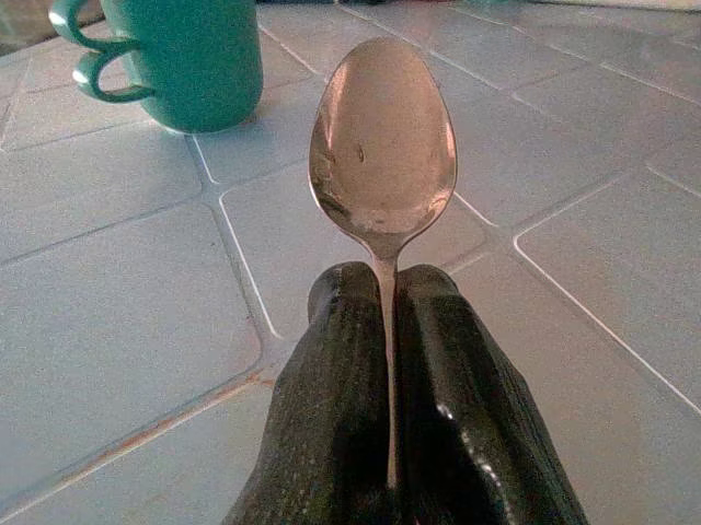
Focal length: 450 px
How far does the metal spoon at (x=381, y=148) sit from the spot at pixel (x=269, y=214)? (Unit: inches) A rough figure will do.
3 in
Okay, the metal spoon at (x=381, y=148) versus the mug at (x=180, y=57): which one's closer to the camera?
the metal spoon
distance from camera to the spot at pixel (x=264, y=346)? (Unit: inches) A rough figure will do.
5 in
